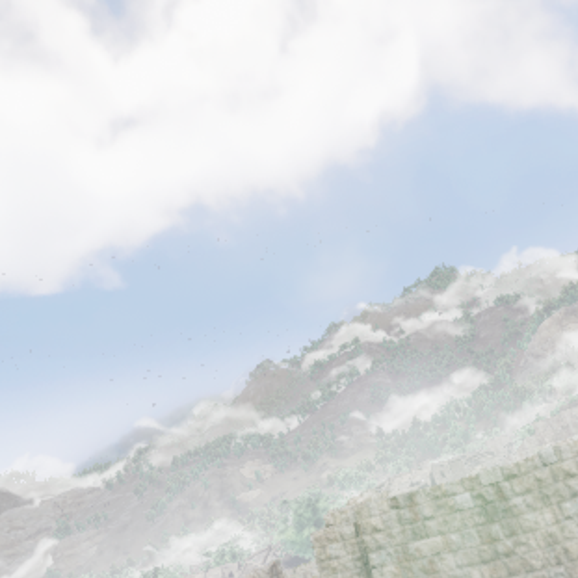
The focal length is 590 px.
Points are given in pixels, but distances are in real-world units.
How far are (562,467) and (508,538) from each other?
2.10 metres

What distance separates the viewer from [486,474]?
13.4 meters

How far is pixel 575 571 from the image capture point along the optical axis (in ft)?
39.3

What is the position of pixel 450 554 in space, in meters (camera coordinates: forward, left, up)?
(13.48, -3.97, -6.53)

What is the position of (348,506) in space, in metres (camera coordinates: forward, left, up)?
(15.96, -1.75, -6.17)

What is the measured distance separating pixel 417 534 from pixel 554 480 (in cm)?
364

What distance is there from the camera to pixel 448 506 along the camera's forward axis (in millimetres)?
13777

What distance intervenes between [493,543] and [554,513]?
1617mm

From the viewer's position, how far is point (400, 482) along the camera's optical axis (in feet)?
248

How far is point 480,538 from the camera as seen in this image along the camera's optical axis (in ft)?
43.4

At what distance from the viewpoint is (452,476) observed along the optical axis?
72485 mm

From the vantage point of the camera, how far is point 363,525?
48.3 ft

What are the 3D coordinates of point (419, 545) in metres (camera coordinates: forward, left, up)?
(13.81, -3.26, -6.41)

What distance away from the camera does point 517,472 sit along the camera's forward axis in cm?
1312

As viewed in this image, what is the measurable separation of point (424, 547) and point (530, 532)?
258 centimetres

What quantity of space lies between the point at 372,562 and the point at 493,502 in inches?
138

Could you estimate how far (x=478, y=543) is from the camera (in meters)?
13.2
